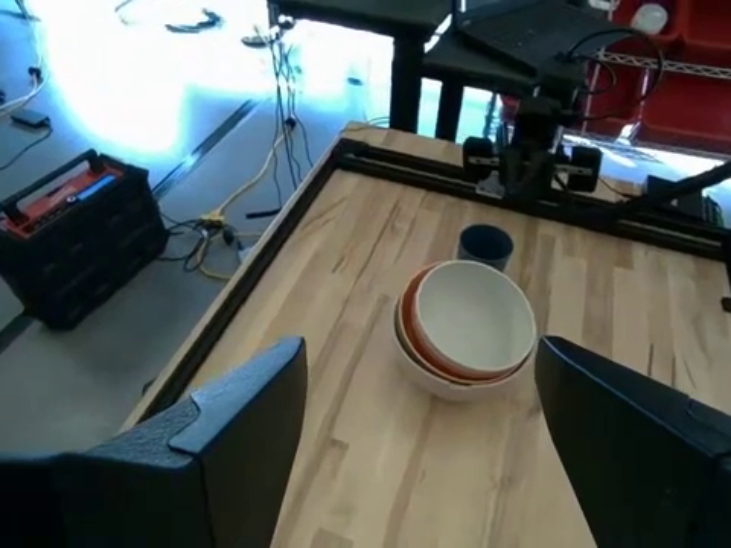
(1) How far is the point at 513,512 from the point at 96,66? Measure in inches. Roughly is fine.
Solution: 141 in
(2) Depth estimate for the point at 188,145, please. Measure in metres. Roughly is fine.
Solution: I'd say 2.57 m.
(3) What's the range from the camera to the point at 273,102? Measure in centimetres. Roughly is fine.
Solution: Estimated at 292 cm.
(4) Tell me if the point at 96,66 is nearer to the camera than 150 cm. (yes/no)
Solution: No
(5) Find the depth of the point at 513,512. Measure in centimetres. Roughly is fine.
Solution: It's about 56 cm away.
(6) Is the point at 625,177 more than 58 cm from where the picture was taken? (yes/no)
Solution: Yes
